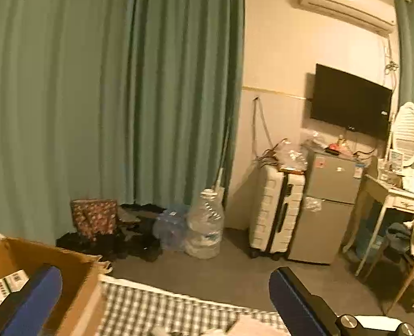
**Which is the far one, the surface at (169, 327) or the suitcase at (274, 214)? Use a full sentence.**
Of the surface at (169, 327) and the suitcase at (274, 214), the one farther from the camera is the suitcase at (274, 214).

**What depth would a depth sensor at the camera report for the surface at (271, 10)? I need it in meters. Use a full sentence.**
Seen from the camera, the surface at (271, 10) lies at a depth of 1.64 m.

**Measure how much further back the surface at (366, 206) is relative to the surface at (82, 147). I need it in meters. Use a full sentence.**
The camera's distance to the surface at (366, 206) is greater than its distance to the surface at (82, 147) by 0.24 m.

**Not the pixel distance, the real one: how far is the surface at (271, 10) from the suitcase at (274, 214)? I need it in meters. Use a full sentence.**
In the real scene, the surface at (271, 10) and the suitcase at (274, 214) are separated by 1.54 m, point to point.

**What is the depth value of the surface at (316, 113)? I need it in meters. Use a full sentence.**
From the lens, the surface at (316, 113) is about 1.70 m away.

